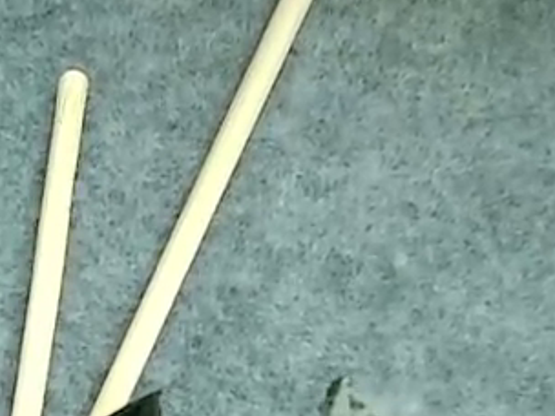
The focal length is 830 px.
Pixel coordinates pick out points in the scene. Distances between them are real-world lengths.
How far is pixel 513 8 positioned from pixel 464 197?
0.119 ft

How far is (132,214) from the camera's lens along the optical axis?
0.507 feet

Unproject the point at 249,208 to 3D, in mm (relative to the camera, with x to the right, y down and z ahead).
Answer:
(-5, 0, 157)

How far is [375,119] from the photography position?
162mm

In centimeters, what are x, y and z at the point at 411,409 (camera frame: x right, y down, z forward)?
(2.6, 3.8, 16.0)

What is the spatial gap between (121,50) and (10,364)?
0.063 m

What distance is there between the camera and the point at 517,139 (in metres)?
0.166

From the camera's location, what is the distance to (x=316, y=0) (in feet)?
0.531

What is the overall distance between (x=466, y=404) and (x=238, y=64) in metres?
0.078

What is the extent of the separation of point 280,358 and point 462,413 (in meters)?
0.037

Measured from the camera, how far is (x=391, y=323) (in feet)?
0.525

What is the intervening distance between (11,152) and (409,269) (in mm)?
78

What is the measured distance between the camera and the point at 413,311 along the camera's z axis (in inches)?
6.34

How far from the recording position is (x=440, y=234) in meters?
0.163

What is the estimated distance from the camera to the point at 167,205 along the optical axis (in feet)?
0.511

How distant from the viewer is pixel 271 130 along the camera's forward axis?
159 mm

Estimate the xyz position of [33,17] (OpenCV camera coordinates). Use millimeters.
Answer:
(-45, -35, 154)
